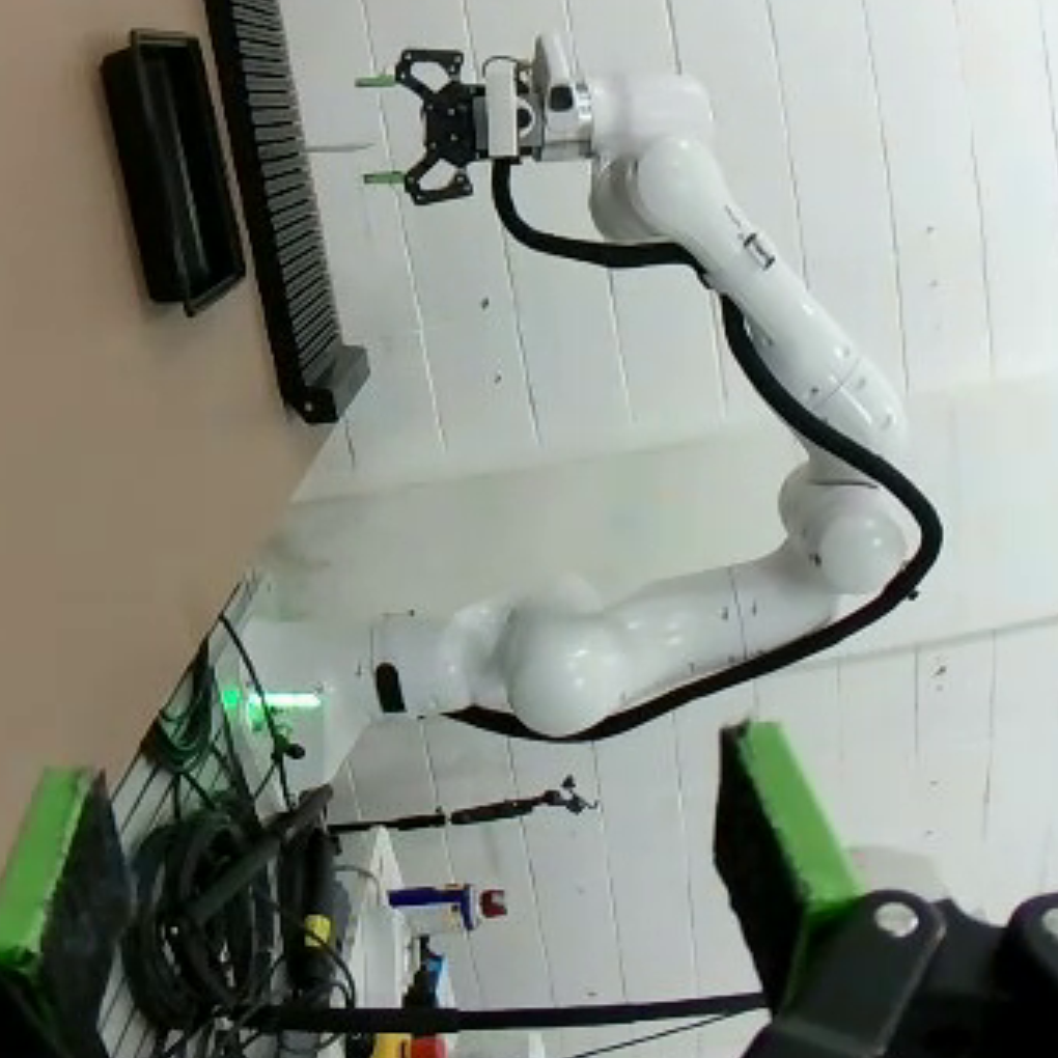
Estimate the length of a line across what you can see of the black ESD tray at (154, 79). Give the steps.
Physical size ≈ 19.0 cm
Edges: (146, 33), (201, 308)
Size in the image = √((201 − 146)² + (308 − 33)²) = 280 px
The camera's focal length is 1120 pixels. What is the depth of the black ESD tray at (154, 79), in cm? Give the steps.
Depth = focal length × physical size ÷ size in the image = 1120 × 19.0 ÷ 280 = 76.0 cm
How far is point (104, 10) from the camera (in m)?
0.680
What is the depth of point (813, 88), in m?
1.936
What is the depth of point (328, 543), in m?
2.276
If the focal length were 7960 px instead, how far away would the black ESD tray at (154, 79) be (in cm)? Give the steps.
Depth = focal length × physical size ÷ size in the image = 7960 × 19.0 ÷ 280 = 540.1 cm
